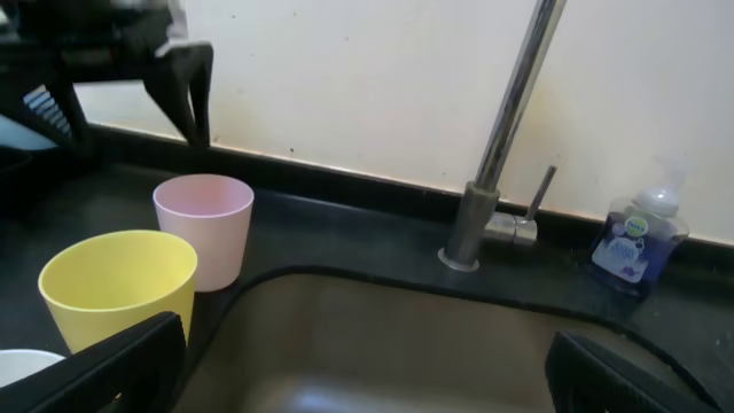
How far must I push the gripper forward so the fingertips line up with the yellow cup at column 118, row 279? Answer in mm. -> approx. 124 mm
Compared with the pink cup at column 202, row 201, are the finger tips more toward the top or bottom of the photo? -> bottom
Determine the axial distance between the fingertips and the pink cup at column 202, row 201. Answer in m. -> approx. 0.222 m
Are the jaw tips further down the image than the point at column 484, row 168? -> yes
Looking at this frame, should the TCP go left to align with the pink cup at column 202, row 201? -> yes
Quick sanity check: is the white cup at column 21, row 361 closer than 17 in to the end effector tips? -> yes
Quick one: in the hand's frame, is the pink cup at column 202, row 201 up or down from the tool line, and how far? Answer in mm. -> down by 77 mm
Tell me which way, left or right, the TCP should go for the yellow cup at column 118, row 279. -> left
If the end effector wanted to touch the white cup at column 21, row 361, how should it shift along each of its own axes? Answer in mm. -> left by 218 mm, then down by 121 mm, then forward by 84 mm
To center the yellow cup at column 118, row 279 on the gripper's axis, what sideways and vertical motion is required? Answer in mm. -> left by 170 mm, then down by 88 mm
